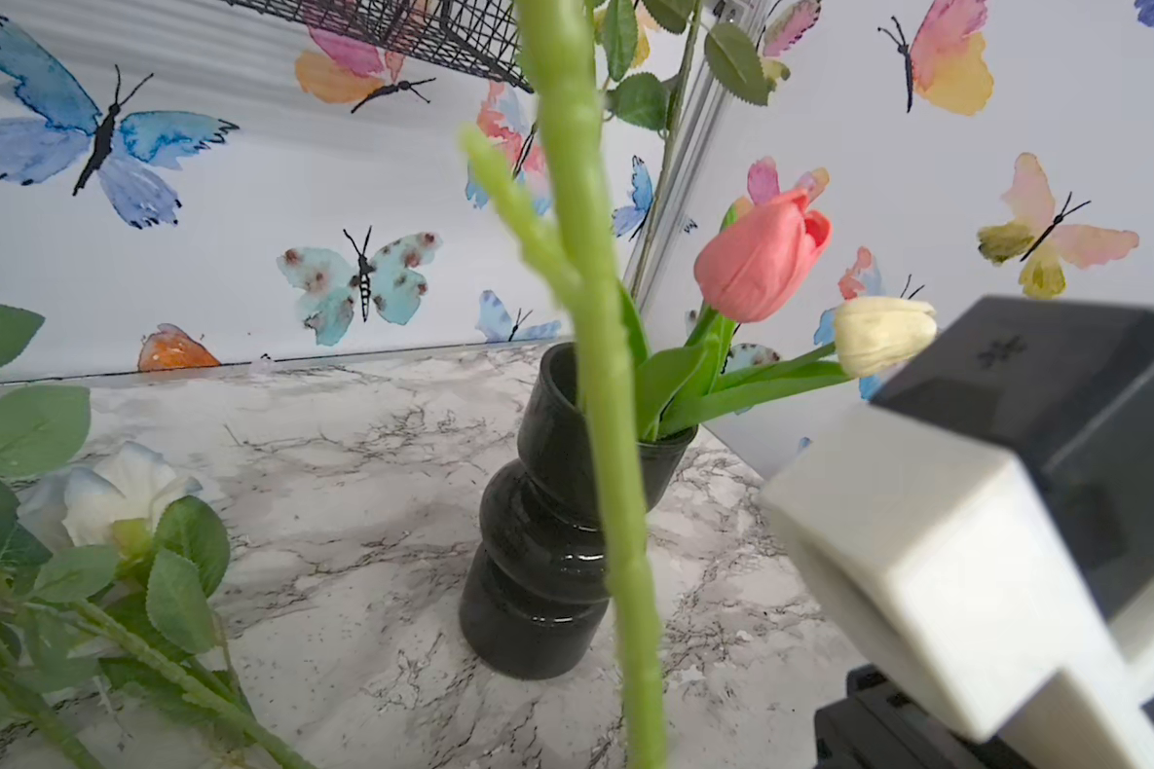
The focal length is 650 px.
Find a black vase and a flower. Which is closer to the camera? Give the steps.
Black vase: pixel (536, 599), depth ~ 37.9 cm
Flower: pixel (756, 263), depth ~ 21.5 cm
Comparison: 21.5 < 37.9
Answer: flower
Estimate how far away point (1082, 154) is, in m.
0.569
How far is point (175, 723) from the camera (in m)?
0.315
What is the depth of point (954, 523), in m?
0.067
